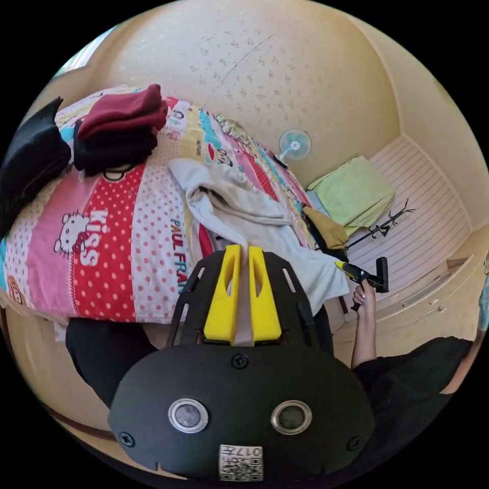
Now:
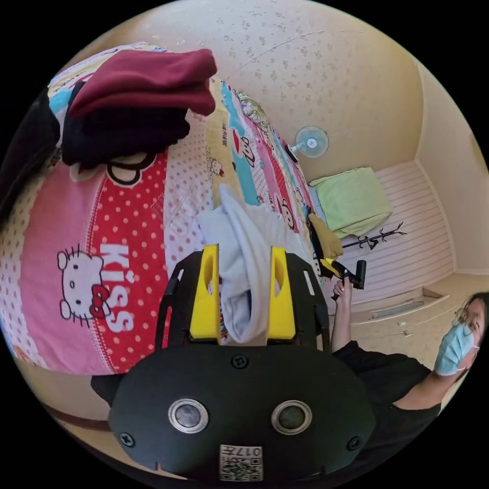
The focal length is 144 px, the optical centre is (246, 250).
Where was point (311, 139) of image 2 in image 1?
[294, 141]
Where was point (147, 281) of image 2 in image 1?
[115, 233]
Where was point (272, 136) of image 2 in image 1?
[256, 148]
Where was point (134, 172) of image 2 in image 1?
[120, 174]
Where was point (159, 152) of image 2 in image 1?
[139, 162]
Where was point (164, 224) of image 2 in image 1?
[136, 201]
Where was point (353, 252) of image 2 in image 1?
[367, 245]
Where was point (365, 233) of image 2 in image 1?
[375, 221]
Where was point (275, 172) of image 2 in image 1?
[257, 174]
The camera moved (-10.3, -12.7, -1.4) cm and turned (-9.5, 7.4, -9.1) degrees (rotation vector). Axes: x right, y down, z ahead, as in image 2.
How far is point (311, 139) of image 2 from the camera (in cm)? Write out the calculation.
Match in image 1: (294, 141)
Lens distortion: too large to triangulate
Estimated depth ~ 101.0 cm
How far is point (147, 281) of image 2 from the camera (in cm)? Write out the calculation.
Match in image 1: (115, 233)
Lens distortion: too large to triangulate
Estimated depth ~ 15.1 cm
